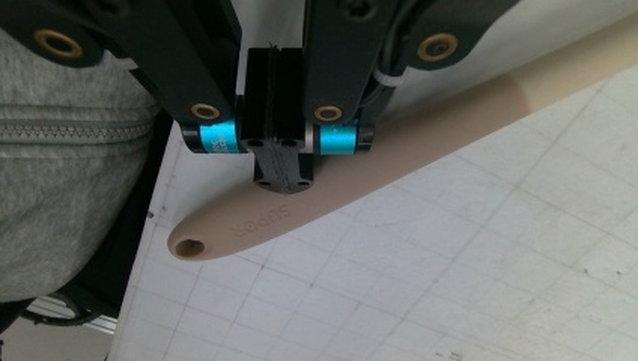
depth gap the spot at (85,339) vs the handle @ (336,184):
95.4cm.
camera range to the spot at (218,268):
14.1cm.
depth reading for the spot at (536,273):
14.0cm.
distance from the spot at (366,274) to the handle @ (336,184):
6.0cm.
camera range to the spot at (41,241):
18.9cm.
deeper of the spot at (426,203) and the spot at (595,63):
The spot at (426,203).
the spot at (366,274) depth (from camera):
14.2cm.
